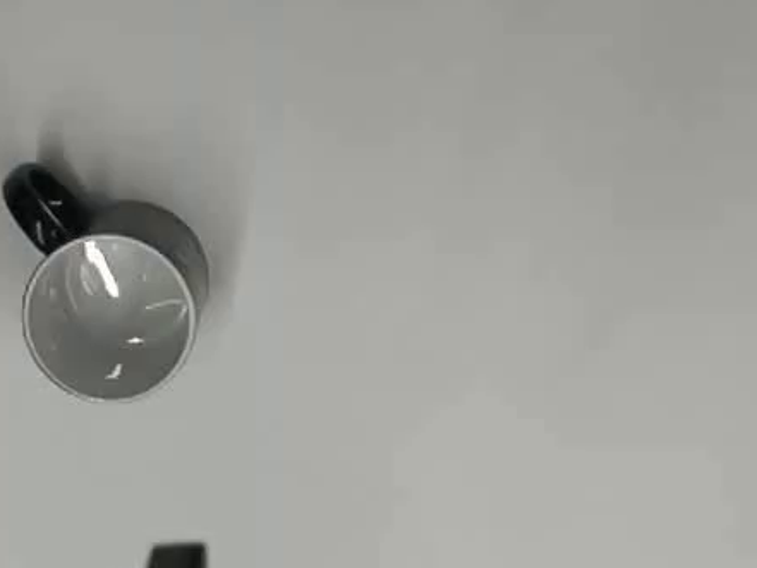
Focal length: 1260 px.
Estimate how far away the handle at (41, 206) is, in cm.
58.3
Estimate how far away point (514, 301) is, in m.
0.686
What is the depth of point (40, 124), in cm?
65.5
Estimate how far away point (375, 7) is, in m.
0.634
